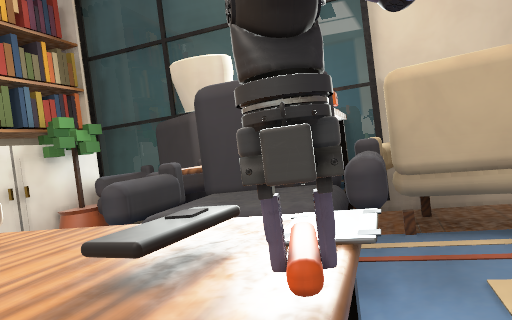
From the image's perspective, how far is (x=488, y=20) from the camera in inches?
104.64

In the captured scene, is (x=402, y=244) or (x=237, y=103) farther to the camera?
(x=402, y=244)

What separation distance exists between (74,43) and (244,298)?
138.64 inches

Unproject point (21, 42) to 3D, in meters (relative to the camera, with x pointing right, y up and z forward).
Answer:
(-1.912, 0.958, 3.034)

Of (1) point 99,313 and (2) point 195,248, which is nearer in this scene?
(1) point 99,313

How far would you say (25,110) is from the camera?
9.063 feet

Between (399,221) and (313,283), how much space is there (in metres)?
2.539

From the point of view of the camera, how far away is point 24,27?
2.846 meters

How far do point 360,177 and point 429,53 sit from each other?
2.111m

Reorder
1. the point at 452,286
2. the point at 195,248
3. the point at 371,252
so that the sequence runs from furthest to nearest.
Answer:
the point at 371,252, the point at 452,286, the point at 195,248

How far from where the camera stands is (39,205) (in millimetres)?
2704

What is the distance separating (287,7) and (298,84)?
5.1cm

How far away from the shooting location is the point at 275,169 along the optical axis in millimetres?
229

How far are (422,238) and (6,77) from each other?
9.589 feet

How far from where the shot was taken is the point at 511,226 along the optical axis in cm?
211.5

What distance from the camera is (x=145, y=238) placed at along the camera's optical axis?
397mm

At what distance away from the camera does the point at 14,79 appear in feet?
8.806

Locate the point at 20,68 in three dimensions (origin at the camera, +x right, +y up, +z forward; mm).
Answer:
(-1748, 679, 2762)

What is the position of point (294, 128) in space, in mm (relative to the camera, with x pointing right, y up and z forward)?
(23, 19, 226)

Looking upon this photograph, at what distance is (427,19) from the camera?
2.782 m

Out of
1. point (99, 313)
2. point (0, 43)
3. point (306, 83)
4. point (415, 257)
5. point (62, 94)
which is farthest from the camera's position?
point (62, 94)

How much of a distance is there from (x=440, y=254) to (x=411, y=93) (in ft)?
2.755

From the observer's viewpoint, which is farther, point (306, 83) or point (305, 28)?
point (305, 28)
